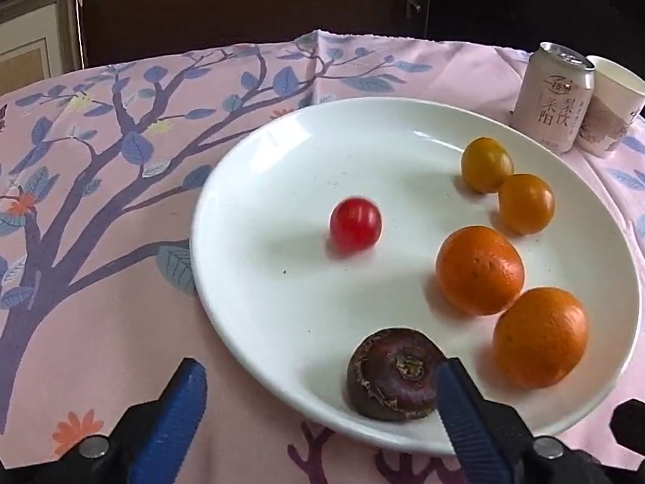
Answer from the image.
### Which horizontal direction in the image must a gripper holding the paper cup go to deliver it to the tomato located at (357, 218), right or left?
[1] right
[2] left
2

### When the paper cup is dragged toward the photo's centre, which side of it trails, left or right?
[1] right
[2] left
1

